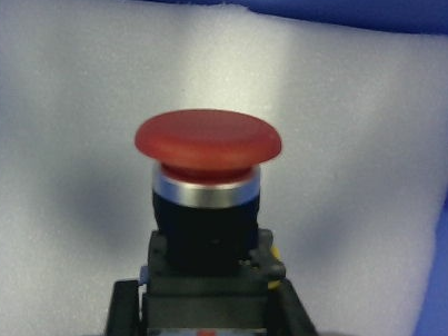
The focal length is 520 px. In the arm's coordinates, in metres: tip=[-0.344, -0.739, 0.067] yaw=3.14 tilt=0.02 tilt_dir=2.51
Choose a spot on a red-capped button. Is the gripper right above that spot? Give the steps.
Red-capped button: pixel (201, 145)
Spot straight below the gripper: (201, 309)
Error right in the picture ~ 0.000 m
Error up in the picture ~ 0.055 m
Picture right, in the arm's axes = (cos(yaw), sin(yaw)) = (cos(3.14), sin(3.14)) = (-1.000, 0.002)
Picture up, in the arm's axes = (-sin(yaw), cos(yaw)) = (-0.002, -1.000)
Move = error right * picture right + error up * picture up = 0.000 * (-1.000, 0.002) + 0.055 * (-0.002, -1.000) = (0.000, -0.055) m
New position = tip + move = (-0.344, -0.739) + (0.000, -0.055) = (-0.344, -0.794) m
Distance to move = sqrt(0.000**2 + (-0.055)**2) = 0.055 m
Lined up (within 0.02 m)? 0.055 >= 0.02, so no
